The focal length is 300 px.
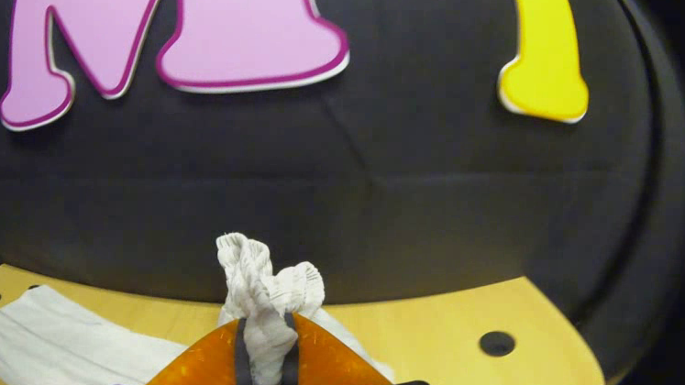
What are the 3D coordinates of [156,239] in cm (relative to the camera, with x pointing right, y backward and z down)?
(-24.9, -33.7, 7.7)

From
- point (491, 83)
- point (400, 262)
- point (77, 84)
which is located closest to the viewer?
point (77, 84)

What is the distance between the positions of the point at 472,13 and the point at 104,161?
0.480 metres

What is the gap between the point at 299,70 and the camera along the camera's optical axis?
252mm

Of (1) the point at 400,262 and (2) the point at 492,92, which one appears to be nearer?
(2) the point at 492,92

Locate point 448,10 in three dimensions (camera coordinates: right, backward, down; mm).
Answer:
(135, -248, -214)

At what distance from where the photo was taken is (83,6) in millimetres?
151

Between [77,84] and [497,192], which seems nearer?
[77,84]

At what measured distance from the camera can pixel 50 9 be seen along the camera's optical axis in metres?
0.135

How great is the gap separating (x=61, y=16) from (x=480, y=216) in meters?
0.594

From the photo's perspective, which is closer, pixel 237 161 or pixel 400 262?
pixel 237 161

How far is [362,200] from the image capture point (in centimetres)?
34.6

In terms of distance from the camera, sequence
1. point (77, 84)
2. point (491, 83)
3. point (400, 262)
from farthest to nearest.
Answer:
1. point (400, 262)
2. point (491, 83)
3. point (77, 84)

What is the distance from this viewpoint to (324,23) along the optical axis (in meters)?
0.232

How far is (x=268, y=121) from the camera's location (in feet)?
0.902

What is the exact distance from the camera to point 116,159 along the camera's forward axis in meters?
0.263

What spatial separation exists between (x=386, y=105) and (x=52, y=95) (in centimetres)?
38.0

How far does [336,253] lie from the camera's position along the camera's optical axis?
392 mm

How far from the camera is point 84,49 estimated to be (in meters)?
0.179

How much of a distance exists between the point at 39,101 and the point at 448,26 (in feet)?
1.586

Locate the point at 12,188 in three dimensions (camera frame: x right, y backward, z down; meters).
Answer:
(-0.513, -0.241, -0.003)

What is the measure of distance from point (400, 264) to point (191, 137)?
1.113ft

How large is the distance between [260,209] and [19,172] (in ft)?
1.273
